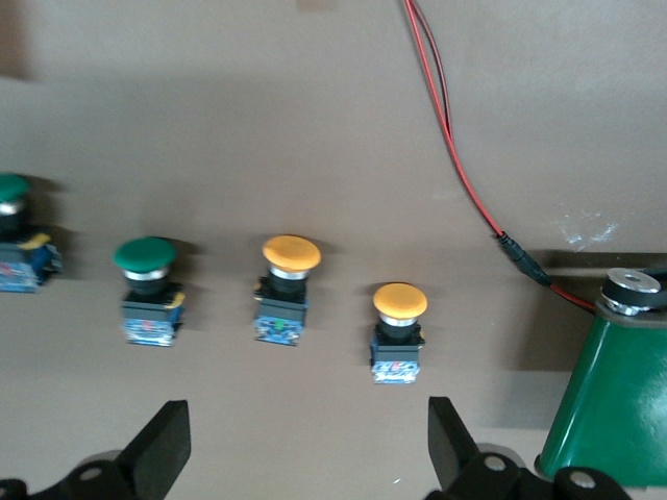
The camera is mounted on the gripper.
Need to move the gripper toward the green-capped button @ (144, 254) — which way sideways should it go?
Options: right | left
left
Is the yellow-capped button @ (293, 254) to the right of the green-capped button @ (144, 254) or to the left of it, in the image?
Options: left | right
right
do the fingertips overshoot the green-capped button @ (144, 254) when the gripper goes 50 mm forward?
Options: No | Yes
No
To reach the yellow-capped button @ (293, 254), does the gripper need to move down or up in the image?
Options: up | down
up
